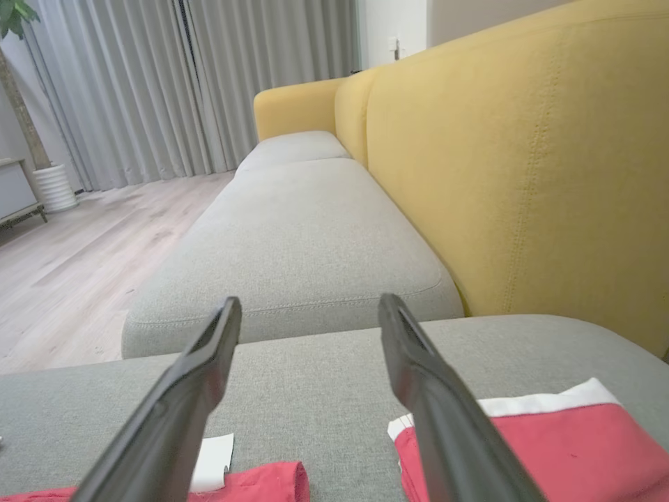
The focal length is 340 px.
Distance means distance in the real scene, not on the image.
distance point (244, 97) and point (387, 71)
2.45 metres
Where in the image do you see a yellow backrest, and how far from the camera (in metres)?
(555, 175), 0.42 metres
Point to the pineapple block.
not visible
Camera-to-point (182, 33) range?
3.01 metres
